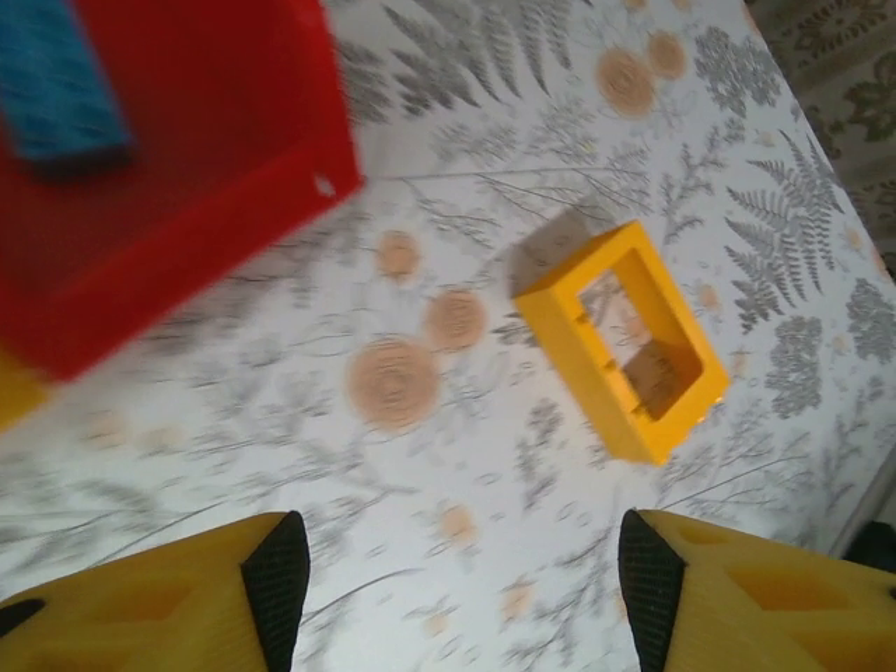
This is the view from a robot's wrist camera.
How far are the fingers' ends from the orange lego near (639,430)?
approximately 17.0 cm
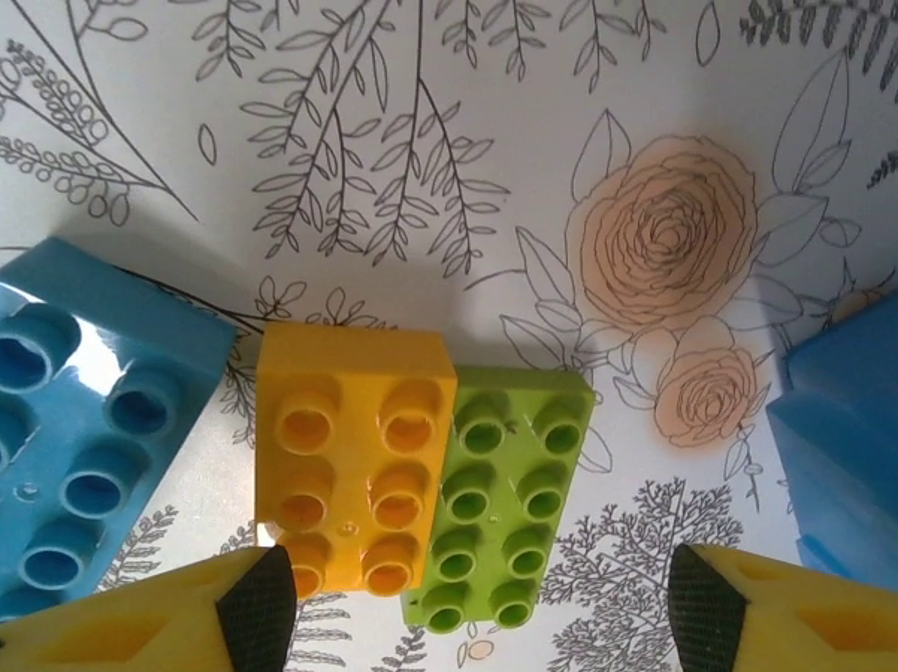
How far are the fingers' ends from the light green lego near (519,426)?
approximately 3.1 cm
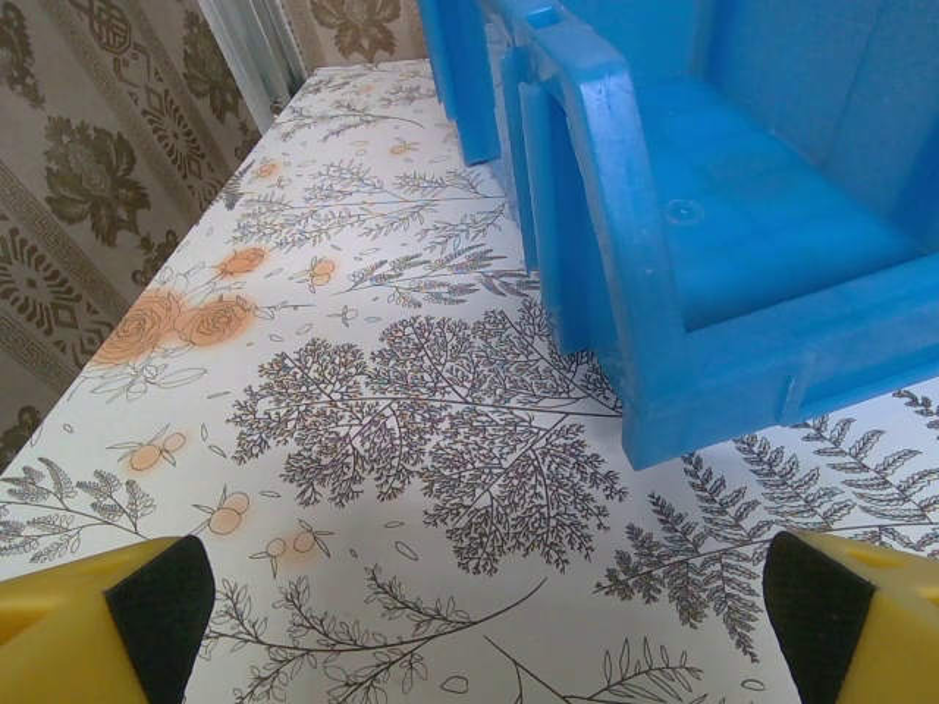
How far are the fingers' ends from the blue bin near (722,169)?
approximately 23.0 cm
